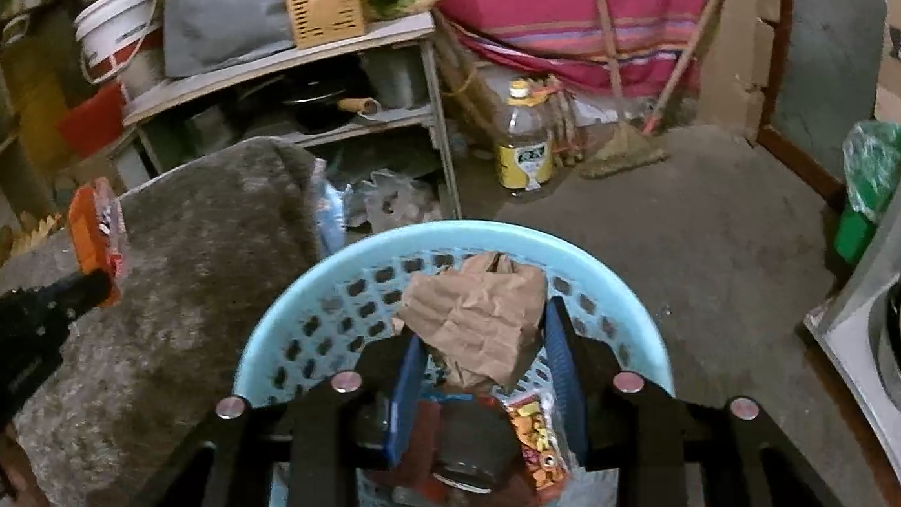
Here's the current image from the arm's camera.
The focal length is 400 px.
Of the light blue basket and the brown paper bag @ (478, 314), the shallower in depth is the brown paper bag.
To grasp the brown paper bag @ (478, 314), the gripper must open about 0.041 m.
